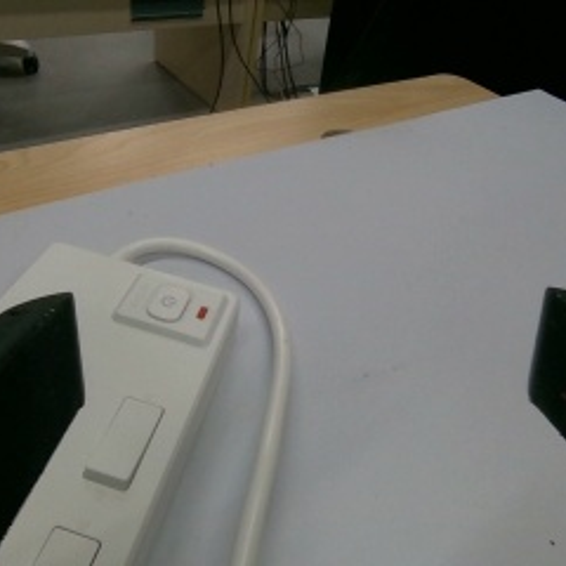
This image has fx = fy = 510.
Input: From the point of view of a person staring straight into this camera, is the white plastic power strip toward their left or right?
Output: right
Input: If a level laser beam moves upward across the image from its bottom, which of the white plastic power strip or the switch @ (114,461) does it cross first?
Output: the switch
